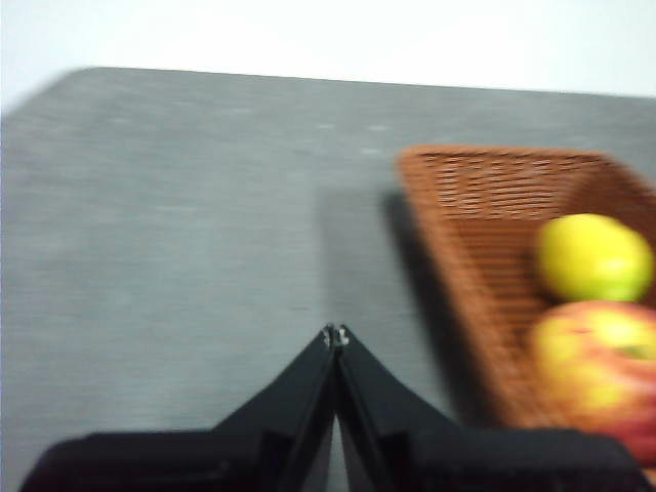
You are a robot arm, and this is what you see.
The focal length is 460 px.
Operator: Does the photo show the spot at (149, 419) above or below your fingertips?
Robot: Below
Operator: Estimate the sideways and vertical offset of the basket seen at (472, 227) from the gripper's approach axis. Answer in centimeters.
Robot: Right by 11.2 cm and down by 4.7 cm
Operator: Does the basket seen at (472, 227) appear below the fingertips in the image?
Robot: No
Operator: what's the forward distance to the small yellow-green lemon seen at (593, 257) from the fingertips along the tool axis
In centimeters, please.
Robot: 14.0 cm
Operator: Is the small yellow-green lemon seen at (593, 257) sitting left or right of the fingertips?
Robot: Right
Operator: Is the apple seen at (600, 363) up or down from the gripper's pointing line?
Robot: Down
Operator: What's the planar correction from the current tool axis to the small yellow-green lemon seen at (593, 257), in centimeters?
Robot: Right by 15.2 cm and down by 3.1 cm
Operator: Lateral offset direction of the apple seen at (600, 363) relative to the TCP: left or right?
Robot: Right
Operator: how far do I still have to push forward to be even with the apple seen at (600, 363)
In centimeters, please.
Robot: 6.9 cm
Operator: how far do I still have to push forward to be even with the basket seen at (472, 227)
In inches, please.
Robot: 9.8 in
